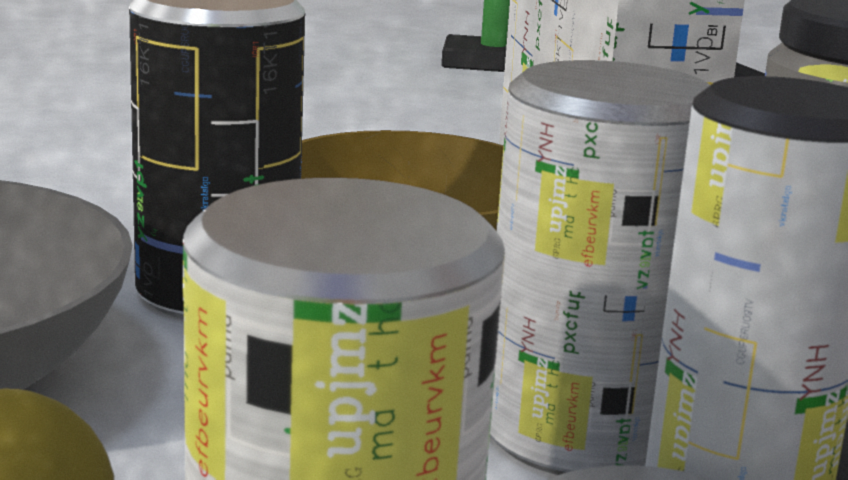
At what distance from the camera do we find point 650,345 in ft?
1.311

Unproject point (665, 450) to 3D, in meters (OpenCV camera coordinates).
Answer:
(0.067, 0.059, 0.368)

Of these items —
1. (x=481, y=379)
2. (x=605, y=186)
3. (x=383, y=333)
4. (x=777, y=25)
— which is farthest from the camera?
(x=777, y=25)

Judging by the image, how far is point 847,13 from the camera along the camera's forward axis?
18.49 inches

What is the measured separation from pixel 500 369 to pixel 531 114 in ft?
0.279

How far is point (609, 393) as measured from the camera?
15.83 inches

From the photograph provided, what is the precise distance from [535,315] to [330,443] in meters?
0.133

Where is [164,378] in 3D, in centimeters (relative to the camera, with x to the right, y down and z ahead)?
(-9.2, 4.9, 46.6)

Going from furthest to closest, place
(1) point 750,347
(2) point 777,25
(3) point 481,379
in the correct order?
(2) point 777,25
(1) point 750,347
(3) point 481,379

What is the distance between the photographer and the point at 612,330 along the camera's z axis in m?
0.395

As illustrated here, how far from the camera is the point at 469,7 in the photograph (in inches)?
47.19

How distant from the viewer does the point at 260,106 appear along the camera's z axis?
487 mm

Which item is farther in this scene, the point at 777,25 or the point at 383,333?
the point at 777,25

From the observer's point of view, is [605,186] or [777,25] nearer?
[605,186]

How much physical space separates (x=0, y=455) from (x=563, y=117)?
6.99 inches

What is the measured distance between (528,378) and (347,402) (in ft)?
0.457

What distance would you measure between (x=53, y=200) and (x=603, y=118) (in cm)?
23.2

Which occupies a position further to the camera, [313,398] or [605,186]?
[605,186]

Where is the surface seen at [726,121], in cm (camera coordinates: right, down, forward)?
(7.6, -3.0, 33.0)

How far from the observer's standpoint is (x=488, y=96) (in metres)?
0.885

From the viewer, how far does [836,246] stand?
33.1cm

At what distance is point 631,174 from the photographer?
1.240 ft

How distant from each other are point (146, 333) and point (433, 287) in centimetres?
24.9
